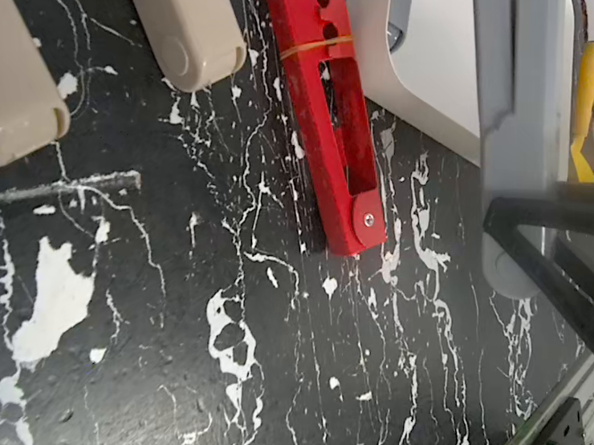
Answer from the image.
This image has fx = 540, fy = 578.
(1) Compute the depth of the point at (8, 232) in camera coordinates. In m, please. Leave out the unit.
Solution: 0.20
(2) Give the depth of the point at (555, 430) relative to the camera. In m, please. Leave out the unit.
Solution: 0.50
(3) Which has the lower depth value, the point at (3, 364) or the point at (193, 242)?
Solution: point at (3, 364)
